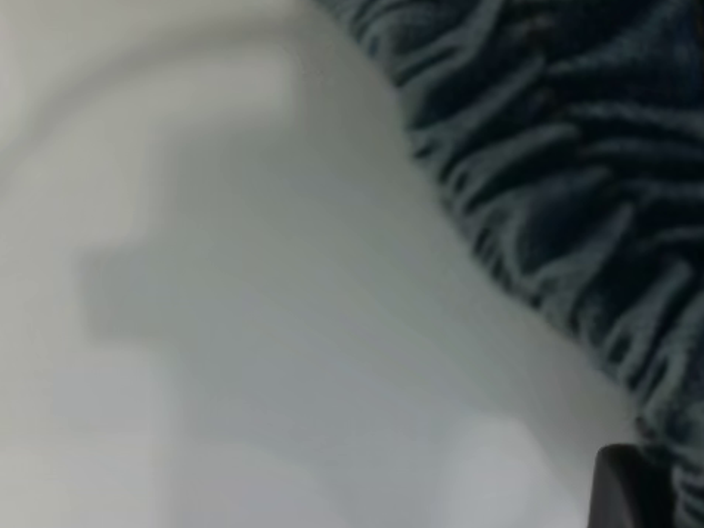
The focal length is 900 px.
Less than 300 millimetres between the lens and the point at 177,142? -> yep
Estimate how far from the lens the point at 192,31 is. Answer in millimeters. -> approx. 170 millimetres
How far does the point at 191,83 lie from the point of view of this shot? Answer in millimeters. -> approx. 173 millimetres
